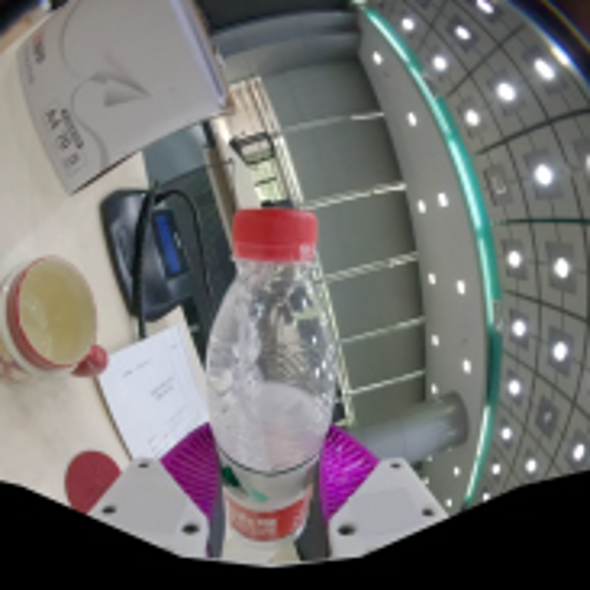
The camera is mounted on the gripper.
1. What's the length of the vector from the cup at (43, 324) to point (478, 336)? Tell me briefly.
About 417.5 centimetres, straight-line.
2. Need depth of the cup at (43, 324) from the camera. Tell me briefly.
Maybe 12.2 centimetres.
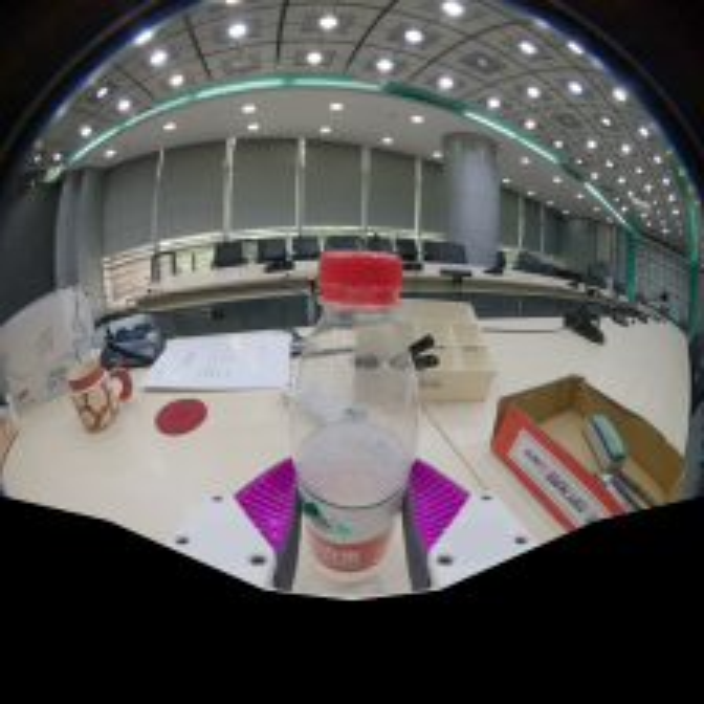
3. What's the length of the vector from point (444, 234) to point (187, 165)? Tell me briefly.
About 473.8 centimetres, straight-line.
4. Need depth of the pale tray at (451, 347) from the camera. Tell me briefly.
Maybe 42.9 centimetres.
